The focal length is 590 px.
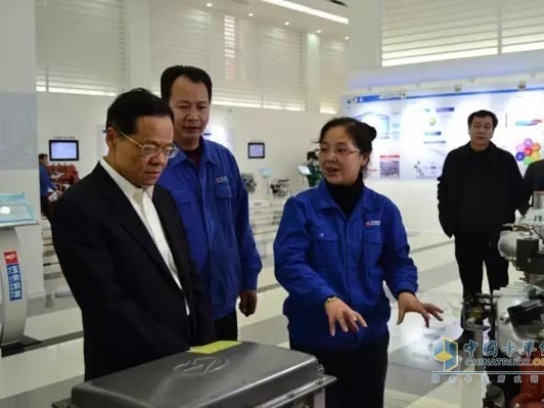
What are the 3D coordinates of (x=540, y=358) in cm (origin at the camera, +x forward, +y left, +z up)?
(177, -81, -47)

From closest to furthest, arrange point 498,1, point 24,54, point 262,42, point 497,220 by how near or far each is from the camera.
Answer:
point 497,220 < point 24,54 < point 498,1 < point 262,42

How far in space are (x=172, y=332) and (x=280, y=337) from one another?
3.23 metres

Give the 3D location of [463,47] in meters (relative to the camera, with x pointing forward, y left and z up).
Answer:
(8.43, -2.74, 2.24)

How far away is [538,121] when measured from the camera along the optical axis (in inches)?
325

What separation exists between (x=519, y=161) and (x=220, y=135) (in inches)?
241

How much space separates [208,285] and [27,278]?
14.7 ft

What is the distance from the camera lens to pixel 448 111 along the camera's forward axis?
9.26 meters

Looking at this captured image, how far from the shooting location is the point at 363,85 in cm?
993

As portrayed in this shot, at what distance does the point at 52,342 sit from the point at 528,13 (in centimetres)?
696

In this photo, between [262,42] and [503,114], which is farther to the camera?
[262,42]

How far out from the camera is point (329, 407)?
6.44ft

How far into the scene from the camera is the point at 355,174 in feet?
6.64

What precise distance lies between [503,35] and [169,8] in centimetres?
673

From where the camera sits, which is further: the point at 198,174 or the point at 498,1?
the point at 498,1

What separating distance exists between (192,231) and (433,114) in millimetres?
7955

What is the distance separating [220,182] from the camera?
2.33 metres

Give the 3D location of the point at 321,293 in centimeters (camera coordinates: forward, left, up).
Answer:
(179, -15, -27)

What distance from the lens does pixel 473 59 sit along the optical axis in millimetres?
8321

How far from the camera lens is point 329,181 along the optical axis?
201 cm

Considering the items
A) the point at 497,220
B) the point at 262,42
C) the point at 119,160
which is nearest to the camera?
the point at 119,160

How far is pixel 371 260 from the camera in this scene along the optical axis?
77.7 inches

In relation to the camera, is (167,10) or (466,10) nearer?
(466,10)
